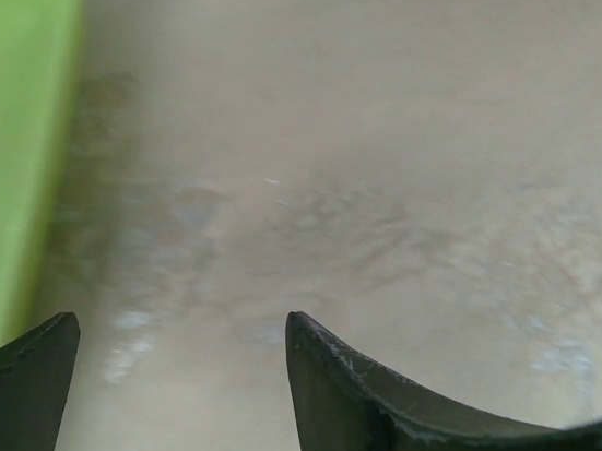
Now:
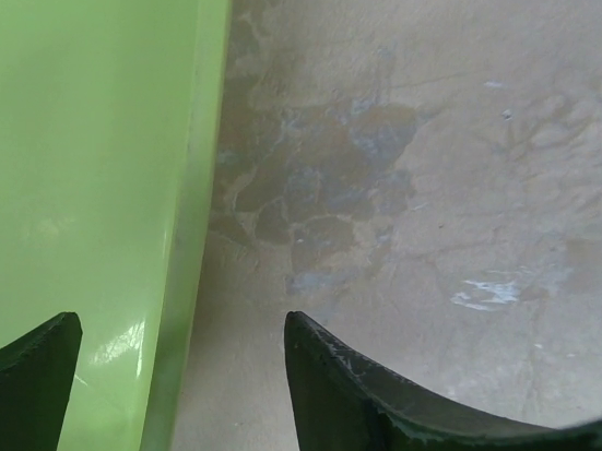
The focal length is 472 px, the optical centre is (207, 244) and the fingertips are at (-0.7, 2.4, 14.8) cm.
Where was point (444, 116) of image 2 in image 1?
[237, 200]
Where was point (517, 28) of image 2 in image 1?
[288, 145]
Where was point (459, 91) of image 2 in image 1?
[248, 183]
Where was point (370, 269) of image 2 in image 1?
[181, 311]
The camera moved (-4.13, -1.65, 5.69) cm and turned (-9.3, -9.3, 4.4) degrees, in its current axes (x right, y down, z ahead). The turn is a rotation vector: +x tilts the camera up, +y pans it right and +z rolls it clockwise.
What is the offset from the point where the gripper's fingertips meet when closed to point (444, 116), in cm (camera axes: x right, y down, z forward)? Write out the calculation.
Same point in image 1: (237, 200)
Lens distortion: small
With the camera's turn undone = (237, 200) rotated by (9.3, 9.3, -4.4) degrees = (311, 113)
Shift in x = 311 − 444 = -133 px
Pixels from centre = 311 − 207 = 104 px
Depth = (focal length × move right − pixels from centre × move ahead) / shift = (472 × (-4.13) − 104 × 5.69) / (-133) = (-1949.36 − 591.76) / (-133) = -2541.12 / (-133) = 19.1 cm
Right of the camera = (x − centre x) × depth / focal length = (444 − 207) × 19.1 / 472 = 9.6 cm
Down from the camera = (y − centre y) × depth / focal length = (116 − 244) × 19.1 / 472 = -5.2 cm
From the fingertips = (right, down, depth) − fingertips = (9.6, -5.2, 19.1) − (-0.7, 2.4, 14.8) = (10.3, -7.6, 4.3) cm
Would closing now pinch that exact spot? no
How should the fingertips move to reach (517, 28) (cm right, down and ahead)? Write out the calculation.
Same point in image 1: (288, 145)
Lens distortion: small
With the camera's turn undone = (288, 145) rotated by (9.3, 9.3, -4.4) degrees = (365, 45)
Shift in x = 365 − 517 = -152 px
Pixels from centre = 365 − 207 = 158 px
Depth = (focal length × move right − pixels from centre × move ahead) / shift = (472 × (-4.13) − 158 × 5.69) / (-152) = (-1949.36 − 899.02) / (-152) = -2848.38 / (-152) = 18.7 cm
Right of the camera ≈ 12.4 cm
Down from the camera ≈ -8.7 cm
From the fingertips = (right, down, depth) − fingertips = (12.4, -8.7, 18.7) − (-0.7, 2.4, 14.8) = (13.1, -11.1, 3.9) cm
Would closing now pinch that exact spot? no
